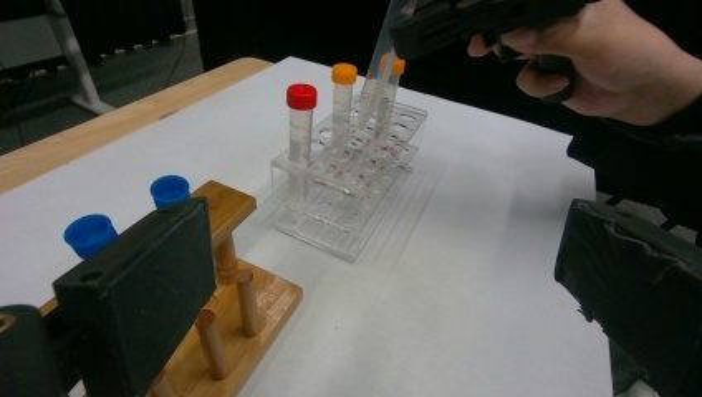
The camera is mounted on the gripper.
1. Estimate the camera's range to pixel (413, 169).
Approximately 40.8cm.
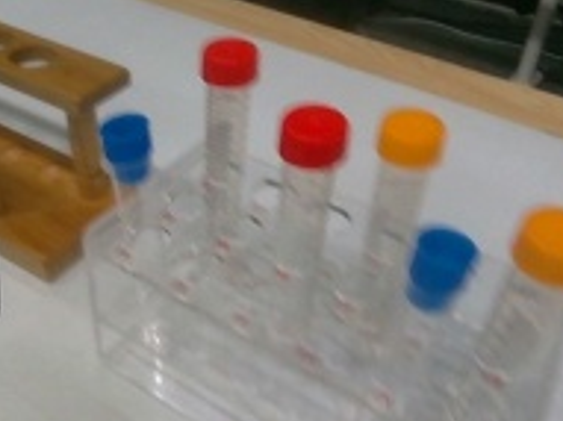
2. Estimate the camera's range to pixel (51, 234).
Approximately 30.4cm.
